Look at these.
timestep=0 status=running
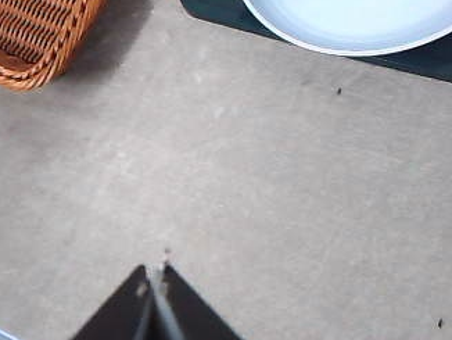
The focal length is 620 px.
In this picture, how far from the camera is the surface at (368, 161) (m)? 0.434m
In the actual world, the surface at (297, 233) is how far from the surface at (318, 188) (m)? 0.035m
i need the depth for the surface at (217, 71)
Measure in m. 0.478m
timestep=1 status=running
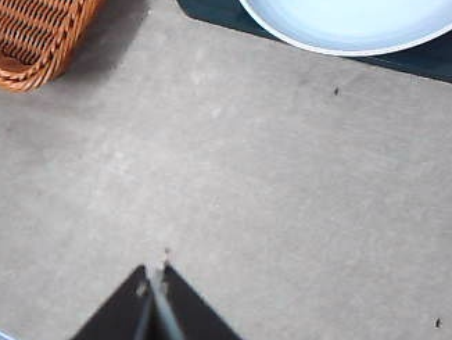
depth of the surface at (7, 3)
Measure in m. 0.525m
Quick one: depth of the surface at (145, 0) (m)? 0.507m
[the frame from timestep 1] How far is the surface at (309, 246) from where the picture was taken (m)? 0.426m
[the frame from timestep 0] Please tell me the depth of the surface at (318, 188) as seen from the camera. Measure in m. 0.437m
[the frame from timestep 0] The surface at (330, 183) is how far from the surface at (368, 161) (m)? 0.029m
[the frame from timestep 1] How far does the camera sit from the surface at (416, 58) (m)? 0.442m
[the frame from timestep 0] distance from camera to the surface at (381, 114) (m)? 0.442m
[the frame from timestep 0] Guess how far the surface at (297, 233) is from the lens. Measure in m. 0.431m
